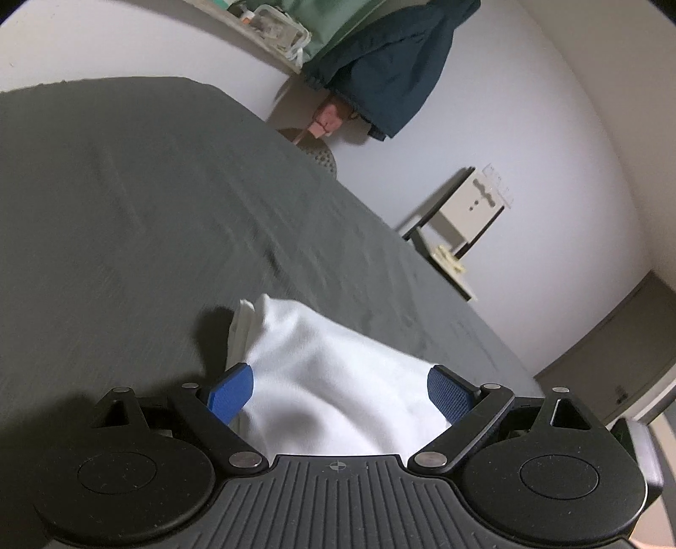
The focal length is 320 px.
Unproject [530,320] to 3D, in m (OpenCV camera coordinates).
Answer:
(1.634, 0.188, 2.306)

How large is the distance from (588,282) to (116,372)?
3.013 meters

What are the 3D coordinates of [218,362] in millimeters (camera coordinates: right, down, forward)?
(-74, 42, 194)

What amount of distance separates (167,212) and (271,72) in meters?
0.970

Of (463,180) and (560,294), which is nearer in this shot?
(463,180)

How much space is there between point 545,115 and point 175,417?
2.260 m

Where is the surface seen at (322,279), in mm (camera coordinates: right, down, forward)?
(-13, -20, 349)

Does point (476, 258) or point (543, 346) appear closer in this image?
point (476, 258)

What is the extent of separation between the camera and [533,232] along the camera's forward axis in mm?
1891

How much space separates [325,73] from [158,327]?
1292mm

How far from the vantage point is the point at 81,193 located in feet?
0.579

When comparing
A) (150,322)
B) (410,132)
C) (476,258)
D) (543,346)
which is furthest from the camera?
(543,346)

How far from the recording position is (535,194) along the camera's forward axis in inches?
68.80

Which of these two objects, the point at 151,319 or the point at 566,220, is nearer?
the point at 151,319

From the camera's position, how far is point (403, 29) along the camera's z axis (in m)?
0.934

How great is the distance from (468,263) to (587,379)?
1.623m

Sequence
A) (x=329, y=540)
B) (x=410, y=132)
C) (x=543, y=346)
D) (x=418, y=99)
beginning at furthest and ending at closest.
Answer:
(x=543, y=346) → (x=410, y=132) → (x=418, y=99) → (x=329, y=540)

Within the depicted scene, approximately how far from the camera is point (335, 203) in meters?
0.557

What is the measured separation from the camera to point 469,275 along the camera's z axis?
2.089 m

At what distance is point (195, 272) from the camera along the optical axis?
0.747ft

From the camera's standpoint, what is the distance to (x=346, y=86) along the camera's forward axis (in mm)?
1124

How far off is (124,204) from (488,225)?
2.046 metres

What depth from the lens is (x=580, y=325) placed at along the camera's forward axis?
7.721 feet
